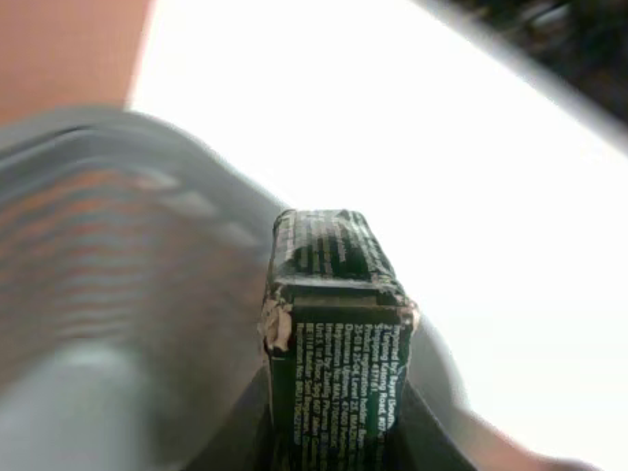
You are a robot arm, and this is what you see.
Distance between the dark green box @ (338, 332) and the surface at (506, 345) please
55.0 centimeters
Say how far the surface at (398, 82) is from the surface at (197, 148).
I get 23.7 centimeters.
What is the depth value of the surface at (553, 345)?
It's 52.4 centimeters away.
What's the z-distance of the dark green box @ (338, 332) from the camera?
6.7 centimeters or so.
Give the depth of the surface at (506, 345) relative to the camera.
54.8 centimeters.
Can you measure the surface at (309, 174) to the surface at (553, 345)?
Around 35.6 centimeters, point to point.
